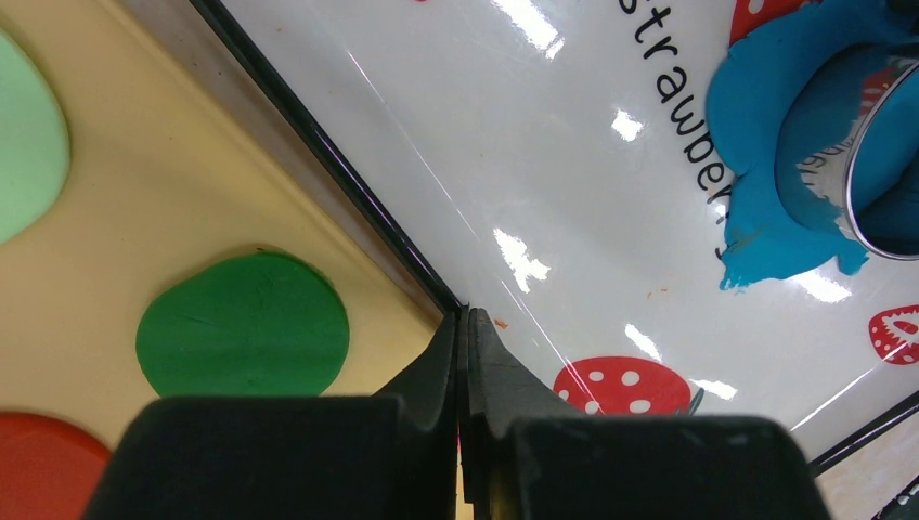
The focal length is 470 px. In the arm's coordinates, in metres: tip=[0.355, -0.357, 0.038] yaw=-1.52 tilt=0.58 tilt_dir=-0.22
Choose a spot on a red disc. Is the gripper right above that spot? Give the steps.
Red disc: at (38, 466)
Where the gripper would land: (458, 298)
Gap right in the picture ≈ -0.144 m
Gap up in the picture ≈ -0.050 m
Picture right, in the arm's axes = (cos(yaw), sin(yaw)) = (cos(-1.52), sin(-1.52)) = (0.051, -0.999)
Picture up, in the arm's axes = (-sin(yaw), cos(yaw)) = (0.999, 0.051)
Move = gap right · picture right + gap up · picture up = -0.144 · (0.051, -0.999) + (-0.050) · (0.999, 0.051) = (-0.057, 0.141) m
Goal = tip + move = (0.355, -0.357) + (-0.057, 0.141) = (0.298, -0.216) m
Length of the move = √((-0.057)² + 0.141²) = 0.152 m
Lined up (within 0.02 m)? 0.152 ≥ 0.02, so no
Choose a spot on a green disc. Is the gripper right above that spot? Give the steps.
Green disc: at (244, 325)
Where the gripper would land: (458, 298)
Gap right in the picture ≈ -0.071 m
Gap up in the picture ≈ -0.003 m
Picture right, in the arm's axes = (cos(yaw), sin(yaw)) = (cos(-1.52), sin(-1.52)) = (0.051, -0.999)
Picture up, in the arm's axes = (-sin(yaw), cos(yaw)) = (0.999, 0.051)
Move = gap right · picture right + gap up · picture up = -0.071 · (0.051, -0.999) + (-0.003) · (0.999, 0.051) = (-0.007, 0.071) m
Goal = tip + move = (0.355, -0.357) + (-0.007, 0.071) = (0.348, -0.286) m
Length of the move = √((-0.007)² + 0.071²) = 0.071 m
Lined up (within 0.02 m)? 0.071 ≥ 0.02, so no
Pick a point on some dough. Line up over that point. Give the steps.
Dough: at (759, 108)
Where the gripper would land: (458, 298)
Gap right in the picture ≈ 0.107 m
Gap up in the picture ≈ 0.065 m
Picture right, in the arm's axes = (cos(yaw), sin(yaw)) = (cos(-1.52), sin(-1.52)) = (0.051, -0.999)
Picture up, in the arm's axes = (-sin(yaw), cos(yaw)) = (0.999, 0.051)
Move = gap right · picture right + gap up · picture up = 0.107 · (0.051, -0.999) + 0.065 · (0.999, 0.051) = (0.070, -0.104) m
Goal = tip + move = (0.355, -0.357) + (0.070, -0.104) = (0.425, -0.461) m
Length of the move = √(0.070² + (-0.104)²) = 0.125 m
Lined up before moving (within 0.02 m)? 0.125 ≥ 0.02, so no
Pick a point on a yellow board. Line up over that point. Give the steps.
Yellow board: at (162, 195)
Where the gripper would land: (458, 298)
Gap right in the picture ≈ -0.089 m
Gap up in the picture ≈ 0.041 m
Picture right, in the arm's axes = (cos(yaw), sin(yaw)) = (cos(-1.52), sin(-1.52)) = (0.051, -0.999)
Picture up, in the arm's axes = (-sin(yaw), cos(yaw)) = (0.999, 0.051)
Move = gap right · picture right + gap up · picture up = -0.089 · (0.051, -0.999) + 0.041 · (0.999, 0.051) = (0.036, 0.091) m
Goal = tip + move = (0.355, -0.357) + (0.036, 0.091) = (0.391, -0.266) m
Length of the move = √(0.036² + 0.091²) = 0.098 m
Lined up before moving (within 0.02 m)? 0.098 ≥ 0.02, so no
